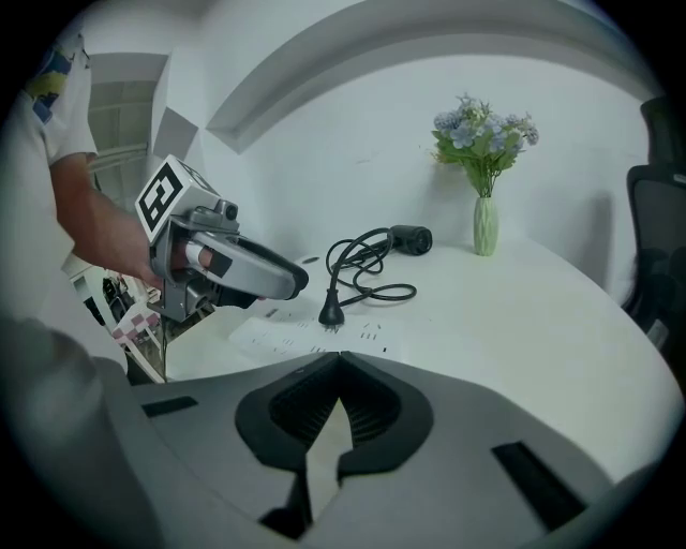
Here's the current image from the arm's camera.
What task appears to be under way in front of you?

A corded black appliance seems to be getting plugged into or unplugged from a white power strip.

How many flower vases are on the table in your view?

One vase

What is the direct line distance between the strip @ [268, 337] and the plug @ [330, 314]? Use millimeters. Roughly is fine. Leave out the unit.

90

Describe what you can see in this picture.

A person holds a gray gripper device with a black-and-white marker over a white table that has a power strip, a black corded item and a vase of blue flowers on it.

